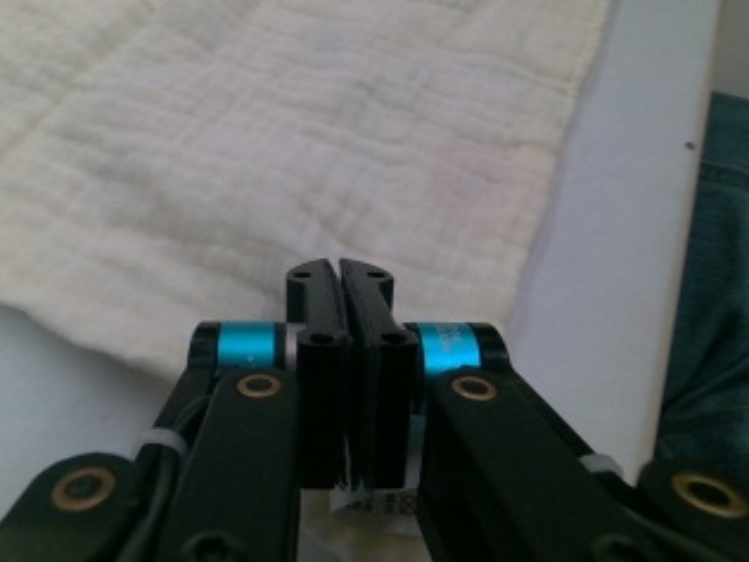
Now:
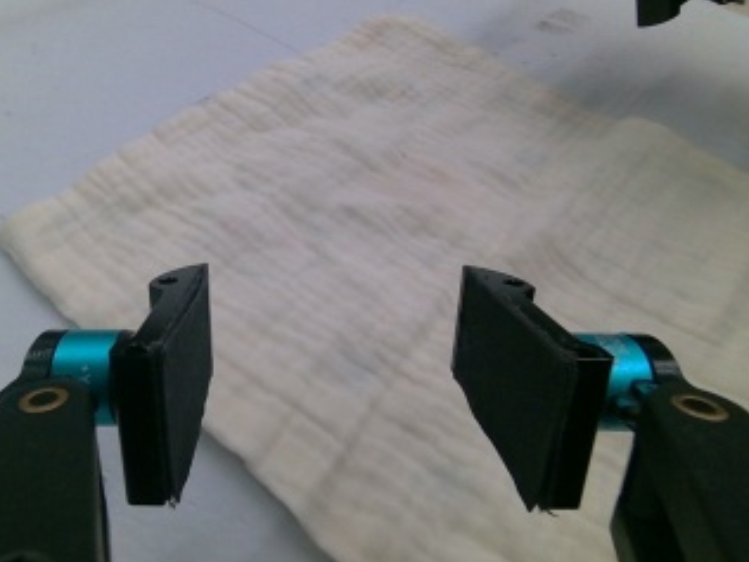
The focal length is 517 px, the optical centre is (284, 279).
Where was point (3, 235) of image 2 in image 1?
out of view
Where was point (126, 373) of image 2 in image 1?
on the gripper
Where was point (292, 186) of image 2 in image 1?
out of view
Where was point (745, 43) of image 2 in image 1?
out of view
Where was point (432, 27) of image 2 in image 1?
out of view
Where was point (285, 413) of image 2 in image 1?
out of view
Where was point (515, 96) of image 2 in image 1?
out of view
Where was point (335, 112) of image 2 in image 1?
out of view
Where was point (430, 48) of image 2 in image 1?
out of view
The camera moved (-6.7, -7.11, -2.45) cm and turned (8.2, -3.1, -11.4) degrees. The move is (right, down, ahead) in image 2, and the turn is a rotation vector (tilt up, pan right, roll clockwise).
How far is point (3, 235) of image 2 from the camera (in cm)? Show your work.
In image 1: out of view, so can't triangulate
Depth by eye ≈ 20.6 cm
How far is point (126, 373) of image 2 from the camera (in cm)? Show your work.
In image 1: it moves with the camera, so can't triangulate
Depth by eye ≈ 7.2 cm
